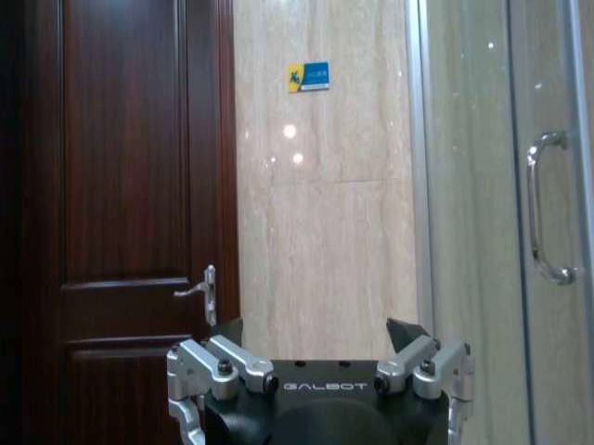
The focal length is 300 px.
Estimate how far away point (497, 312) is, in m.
0.55
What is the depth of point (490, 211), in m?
0.57
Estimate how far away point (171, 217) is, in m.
0.98
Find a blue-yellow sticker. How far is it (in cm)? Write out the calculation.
Pixel: (306, 76)
Opposite edges: (288, 78), (328, 75)
Span in the image = sqrt((328 - 288)**2 + (78 - 75)**2) = 40 px
Real span ~ 11.9 cm
Depth = focal length * real span / span in the image = 300 * 11.9 / 40 = 89.2 cm
